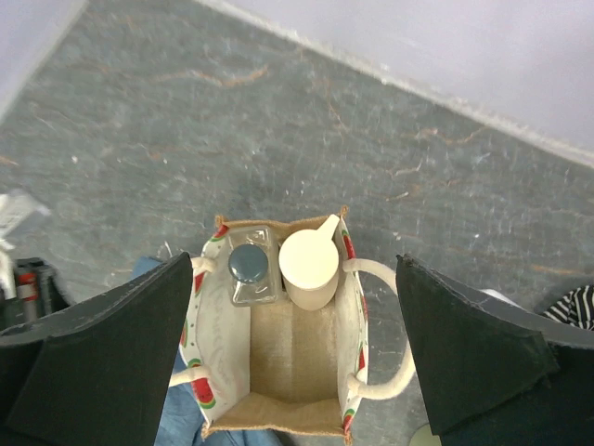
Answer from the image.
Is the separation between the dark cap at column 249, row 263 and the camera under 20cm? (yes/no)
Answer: no
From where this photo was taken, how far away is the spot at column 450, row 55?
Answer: 46.5cm
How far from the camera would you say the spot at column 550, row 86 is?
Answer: 43.7cm
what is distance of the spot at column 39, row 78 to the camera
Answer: 58.6cm
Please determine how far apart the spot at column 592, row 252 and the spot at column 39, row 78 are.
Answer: 86.9cm
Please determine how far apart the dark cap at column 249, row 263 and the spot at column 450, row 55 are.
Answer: 37.8cm
